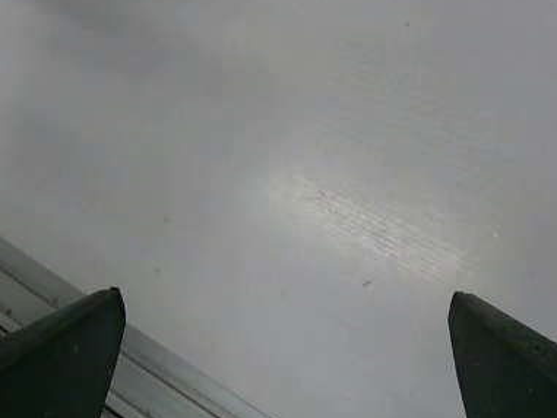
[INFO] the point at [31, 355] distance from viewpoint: 10 centimetres
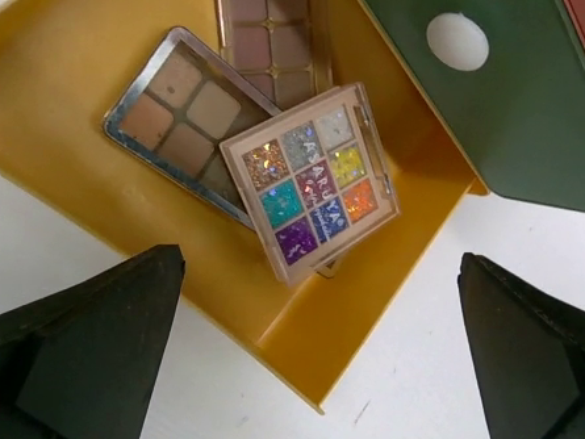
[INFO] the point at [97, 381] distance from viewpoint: 10 centimetres
